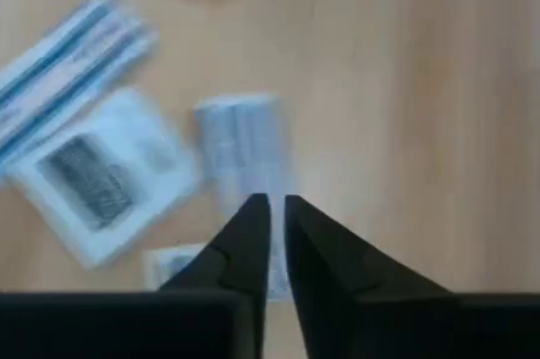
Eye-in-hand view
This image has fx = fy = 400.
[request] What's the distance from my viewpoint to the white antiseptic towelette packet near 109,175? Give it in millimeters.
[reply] 160
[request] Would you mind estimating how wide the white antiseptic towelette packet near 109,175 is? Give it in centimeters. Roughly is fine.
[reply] 6
